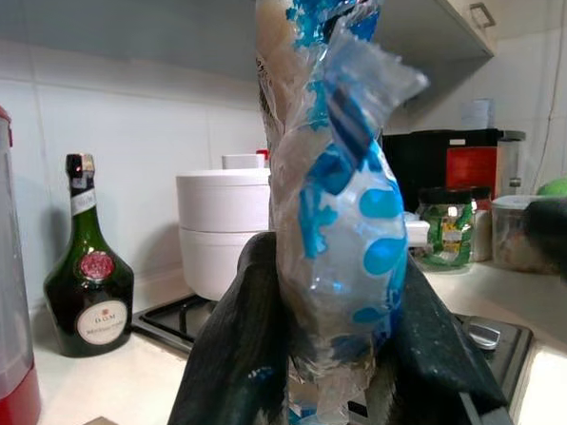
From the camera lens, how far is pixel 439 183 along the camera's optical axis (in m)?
0.963

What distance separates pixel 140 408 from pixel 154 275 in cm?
30.0

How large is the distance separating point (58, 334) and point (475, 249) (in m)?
0.752

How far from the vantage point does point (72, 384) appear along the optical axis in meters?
0.402

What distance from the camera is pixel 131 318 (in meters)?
0.499

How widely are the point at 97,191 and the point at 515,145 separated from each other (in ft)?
3.337

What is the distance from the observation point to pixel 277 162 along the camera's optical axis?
68 mm

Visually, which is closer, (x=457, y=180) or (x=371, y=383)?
(x=371, y=383)

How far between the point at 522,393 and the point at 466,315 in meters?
0.158

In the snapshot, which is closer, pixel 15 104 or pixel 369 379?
pixel 369 379

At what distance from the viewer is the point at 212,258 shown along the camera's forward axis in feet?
1.592

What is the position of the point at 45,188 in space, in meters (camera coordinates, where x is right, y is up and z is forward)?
(-0.311, 0.031, 0.506)

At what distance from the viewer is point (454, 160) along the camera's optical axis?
2.988 feet

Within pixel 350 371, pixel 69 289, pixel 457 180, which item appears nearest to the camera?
pixel 350 371

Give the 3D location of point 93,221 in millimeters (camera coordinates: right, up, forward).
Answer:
(-231, -11, 471)

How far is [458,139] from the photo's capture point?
931 millimetres

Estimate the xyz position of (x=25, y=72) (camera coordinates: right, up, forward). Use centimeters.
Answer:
(-32.4, 17.6, 48.9)

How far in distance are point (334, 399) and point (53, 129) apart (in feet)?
1.826

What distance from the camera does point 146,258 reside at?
62.4 centimetres

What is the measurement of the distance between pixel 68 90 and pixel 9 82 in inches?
2.67

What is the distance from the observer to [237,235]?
47.6cm

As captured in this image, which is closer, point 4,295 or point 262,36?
point 262,36

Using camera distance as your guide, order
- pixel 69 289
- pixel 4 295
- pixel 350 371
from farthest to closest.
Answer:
pixel 69 289
pixel 4 295
pixel 350 371
